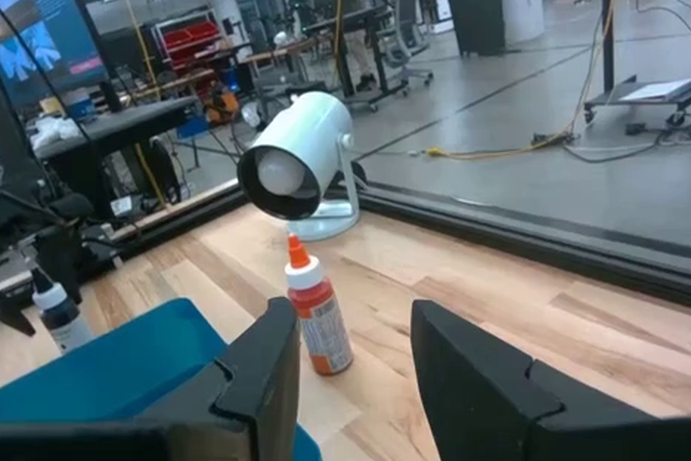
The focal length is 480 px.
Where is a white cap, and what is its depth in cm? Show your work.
Pixel: (303, 277)
Edge pixels: (286, 280), (323, 267)
Size in pixels = √((323 − 286)² + (280 − 267)²) = 39 px
Physical size ≈ 2.9 cm
Depth = focal length × physical size / size in pixels = 480 × 2.9 / 39 = 35.7 cm
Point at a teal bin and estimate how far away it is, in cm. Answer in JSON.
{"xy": [107, 380], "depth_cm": 42.3}
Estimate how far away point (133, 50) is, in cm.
370.4
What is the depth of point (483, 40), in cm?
437.0
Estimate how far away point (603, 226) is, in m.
2.023
